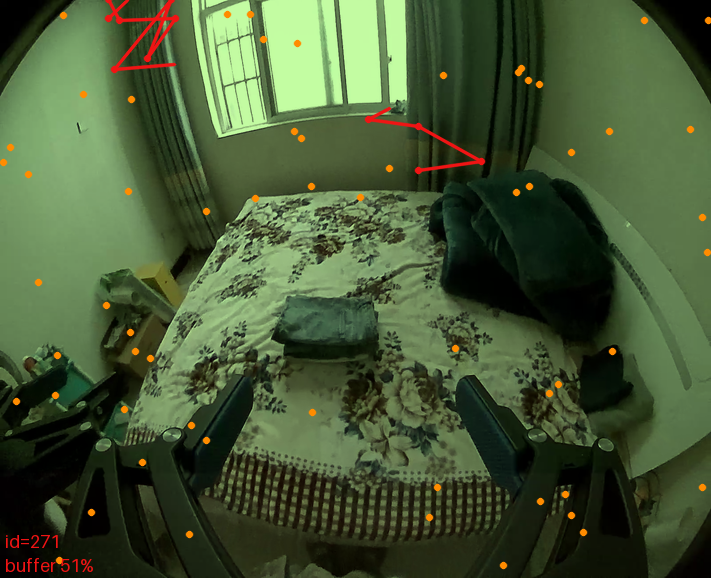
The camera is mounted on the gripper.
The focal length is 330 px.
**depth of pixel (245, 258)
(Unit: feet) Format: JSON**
{"estimate_ft": 4}

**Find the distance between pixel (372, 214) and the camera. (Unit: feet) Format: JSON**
{"estimate_ft": 5}

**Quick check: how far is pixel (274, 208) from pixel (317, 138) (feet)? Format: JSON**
{"estimate_ft": 2}

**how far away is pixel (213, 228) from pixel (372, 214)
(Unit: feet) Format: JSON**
{"estimate_ft": 4}

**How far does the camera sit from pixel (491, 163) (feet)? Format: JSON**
{"estimate_ft": 6}

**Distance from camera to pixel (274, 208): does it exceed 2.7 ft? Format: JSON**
{"estimate": true}

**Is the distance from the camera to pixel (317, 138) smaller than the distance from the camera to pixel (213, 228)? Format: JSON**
{"estimate": true}

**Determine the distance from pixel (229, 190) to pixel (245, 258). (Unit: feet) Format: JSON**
{"estimate_ft": 3}

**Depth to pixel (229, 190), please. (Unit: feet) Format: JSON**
{"estimate_ft": 6}

